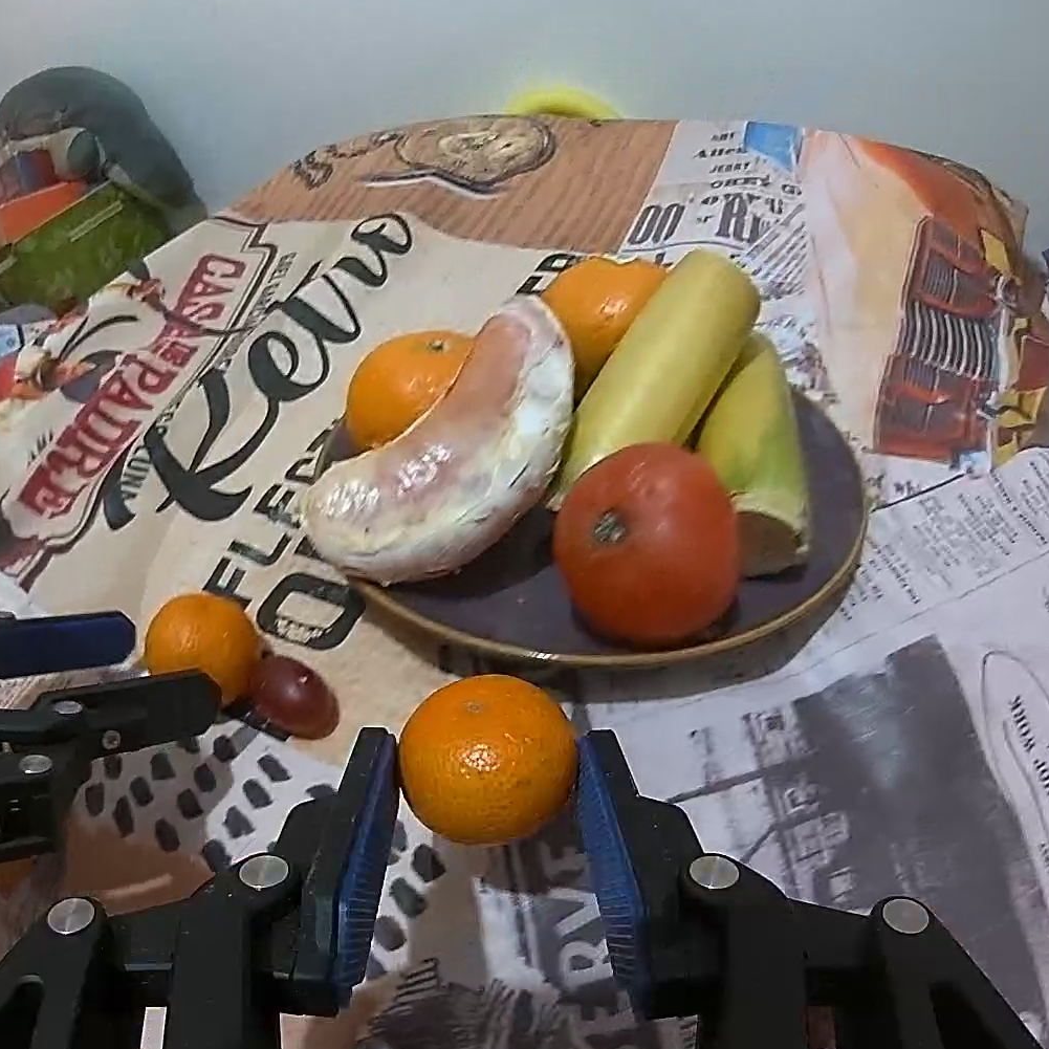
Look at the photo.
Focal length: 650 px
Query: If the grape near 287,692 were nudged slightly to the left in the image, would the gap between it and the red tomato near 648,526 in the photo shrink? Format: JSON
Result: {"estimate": "no"}
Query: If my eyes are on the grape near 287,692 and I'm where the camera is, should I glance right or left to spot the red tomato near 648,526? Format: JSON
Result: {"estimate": "right"}
